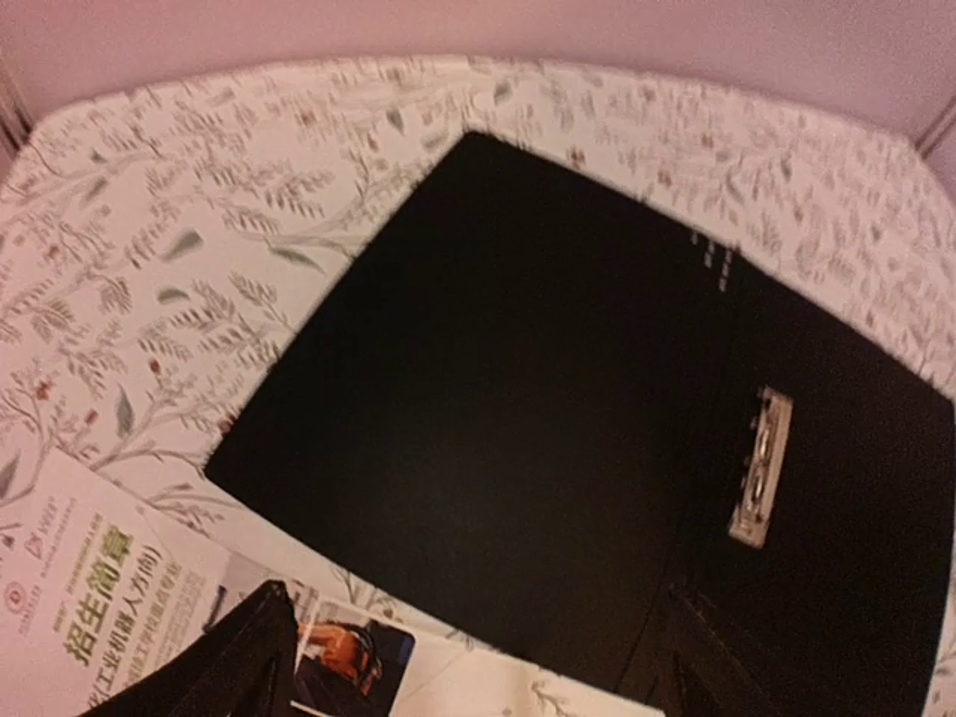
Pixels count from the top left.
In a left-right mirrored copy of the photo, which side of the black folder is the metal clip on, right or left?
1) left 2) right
1
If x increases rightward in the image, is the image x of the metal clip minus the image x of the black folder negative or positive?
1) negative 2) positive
2
